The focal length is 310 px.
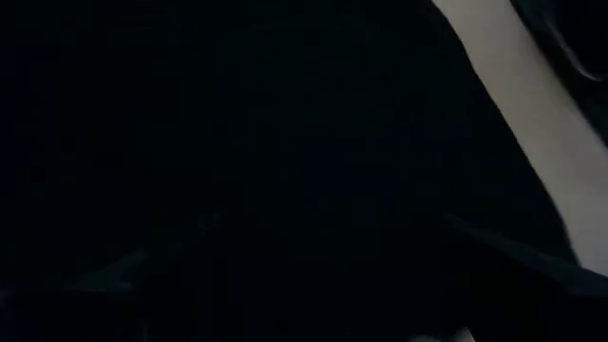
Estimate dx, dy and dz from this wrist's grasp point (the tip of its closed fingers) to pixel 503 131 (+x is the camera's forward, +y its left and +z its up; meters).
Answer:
(0.035, -0.083, 0.039)

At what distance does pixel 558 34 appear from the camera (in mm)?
148

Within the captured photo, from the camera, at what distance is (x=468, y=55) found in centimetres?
15.4

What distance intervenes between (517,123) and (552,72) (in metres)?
0.040

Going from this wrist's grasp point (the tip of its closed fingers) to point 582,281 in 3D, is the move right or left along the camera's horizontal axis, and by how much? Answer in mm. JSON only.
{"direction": "right", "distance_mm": 45}

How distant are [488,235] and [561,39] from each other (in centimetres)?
12.5

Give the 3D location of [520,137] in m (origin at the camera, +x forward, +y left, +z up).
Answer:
(0.141, -0.099, 0.017)

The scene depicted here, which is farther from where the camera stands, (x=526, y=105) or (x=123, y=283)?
(x=526, y=105)

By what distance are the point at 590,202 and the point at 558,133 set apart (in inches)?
1.34

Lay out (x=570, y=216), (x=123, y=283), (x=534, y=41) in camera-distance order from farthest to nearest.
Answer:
(x=534, y=41), (x=570, y=216), (x=123, y=283)

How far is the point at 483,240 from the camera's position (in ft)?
0.267

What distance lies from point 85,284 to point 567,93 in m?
0.205

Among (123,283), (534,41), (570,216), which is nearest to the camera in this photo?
(123,283)

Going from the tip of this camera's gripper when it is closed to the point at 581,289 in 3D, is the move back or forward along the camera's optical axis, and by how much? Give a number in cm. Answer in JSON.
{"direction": "back", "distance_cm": 5.2}

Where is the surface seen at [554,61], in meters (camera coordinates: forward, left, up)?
(0.154, -0.126, 0.057)

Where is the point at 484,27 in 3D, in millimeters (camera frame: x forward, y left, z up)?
(161, -94, 78)

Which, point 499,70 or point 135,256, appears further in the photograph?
point 499,70

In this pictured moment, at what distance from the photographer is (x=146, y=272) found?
2.49 inches

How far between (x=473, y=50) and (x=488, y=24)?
0.022 meters

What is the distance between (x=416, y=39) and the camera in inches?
6.04

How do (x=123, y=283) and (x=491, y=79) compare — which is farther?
(x=491, y=79)

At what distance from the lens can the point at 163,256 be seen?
0.230ft

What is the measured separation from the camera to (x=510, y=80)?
0.496ft

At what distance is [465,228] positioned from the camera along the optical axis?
9.0cm

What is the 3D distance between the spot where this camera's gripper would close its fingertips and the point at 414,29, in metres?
0.112

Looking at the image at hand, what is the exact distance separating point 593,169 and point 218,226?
0.167m

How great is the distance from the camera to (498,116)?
14.6cm
